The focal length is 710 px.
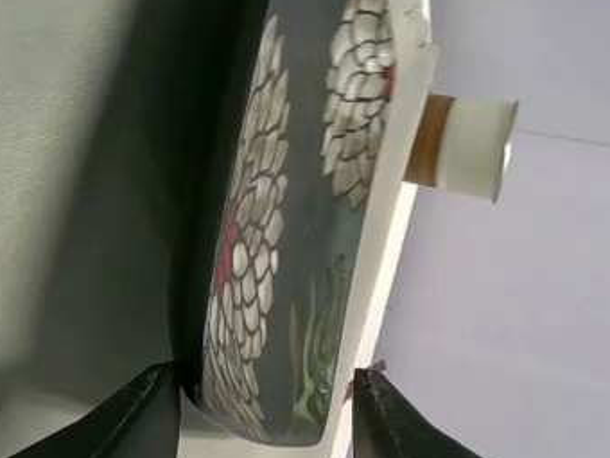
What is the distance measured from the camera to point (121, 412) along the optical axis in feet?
0.36

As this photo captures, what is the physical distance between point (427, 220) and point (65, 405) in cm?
63.0

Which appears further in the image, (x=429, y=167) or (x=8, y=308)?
(x=429, y=167)

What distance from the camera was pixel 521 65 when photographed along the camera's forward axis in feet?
2.15

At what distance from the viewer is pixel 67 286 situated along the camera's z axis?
155 millimetres

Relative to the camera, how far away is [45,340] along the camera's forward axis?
0.15m

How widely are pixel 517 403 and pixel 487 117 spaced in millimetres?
310

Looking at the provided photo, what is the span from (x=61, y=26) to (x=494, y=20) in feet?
1.73

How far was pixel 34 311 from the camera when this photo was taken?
14.4 centimetres

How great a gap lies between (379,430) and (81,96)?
0.302 ft

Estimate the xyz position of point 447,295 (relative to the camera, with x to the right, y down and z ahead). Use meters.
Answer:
(0.148, 0.070, 0.731)

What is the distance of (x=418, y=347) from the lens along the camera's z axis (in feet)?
2.36

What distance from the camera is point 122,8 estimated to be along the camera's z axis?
0.16m

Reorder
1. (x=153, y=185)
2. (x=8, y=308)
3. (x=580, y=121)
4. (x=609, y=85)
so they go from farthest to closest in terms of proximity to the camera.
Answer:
1. (x=580, y=121)
2. (x=609, y=85)
3. (x=153, y=185)
4. (x=8, y=308)

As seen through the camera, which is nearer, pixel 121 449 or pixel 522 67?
pixel 121 449

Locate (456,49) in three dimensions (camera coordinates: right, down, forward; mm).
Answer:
(137, -161, 661)

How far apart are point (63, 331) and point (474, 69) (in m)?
0.59

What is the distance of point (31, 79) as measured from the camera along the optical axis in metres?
0.13

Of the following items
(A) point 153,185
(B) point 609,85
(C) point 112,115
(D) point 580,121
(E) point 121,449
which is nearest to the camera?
(E) point 121,449

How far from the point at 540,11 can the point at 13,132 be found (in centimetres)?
53.0

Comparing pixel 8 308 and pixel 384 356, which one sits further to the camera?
pixel 384 356

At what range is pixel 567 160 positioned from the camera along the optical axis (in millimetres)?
754

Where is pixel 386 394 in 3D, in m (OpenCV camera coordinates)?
(0.014, 0.029, 0.123)
